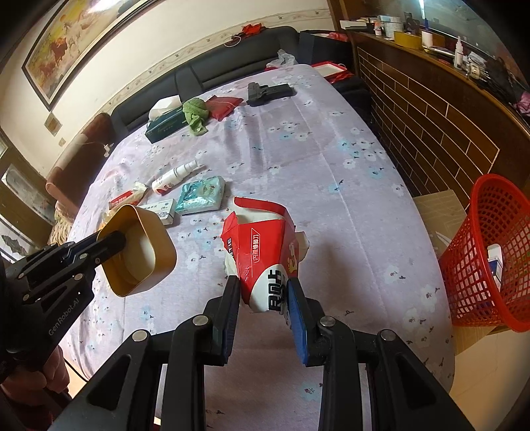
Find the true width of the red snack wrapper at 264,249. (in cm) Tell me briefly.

Close to 5.1cm.

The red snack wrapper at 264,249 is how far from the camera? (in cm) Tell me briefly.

The red snack wrapper at 264,249 sits about 11.4cm away.

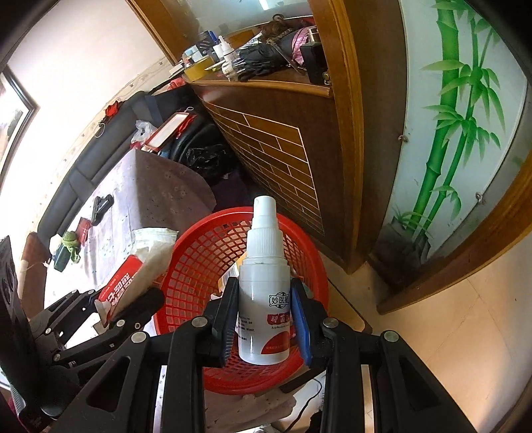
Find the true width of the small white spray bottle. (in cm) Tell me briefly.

Close to 2.6cm.

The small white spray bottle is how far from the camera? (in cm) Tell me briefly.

The small white spray bottle sits about 9.5cm away.

